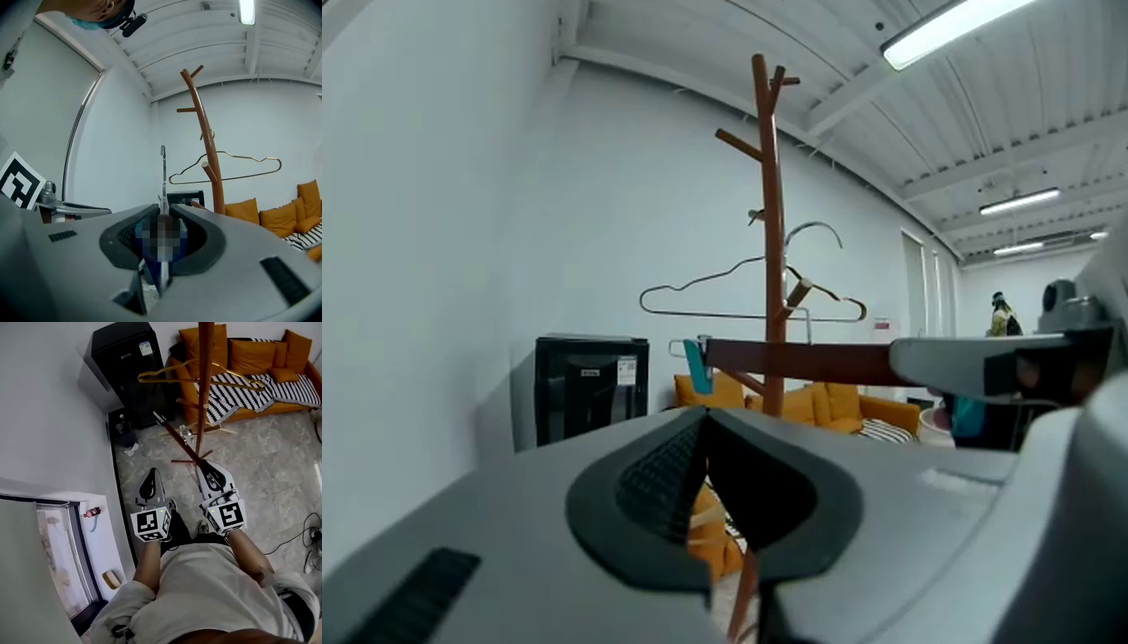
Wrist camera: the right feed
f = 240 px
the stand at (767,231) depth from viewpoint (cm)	37.1
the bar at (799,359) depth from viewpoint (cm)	18.7
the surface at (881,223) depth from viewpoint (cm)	261.7
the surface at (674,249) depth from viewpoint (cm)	129.8
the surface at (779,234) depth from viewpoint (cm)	36.6
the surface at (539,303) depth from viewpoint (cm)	95.1
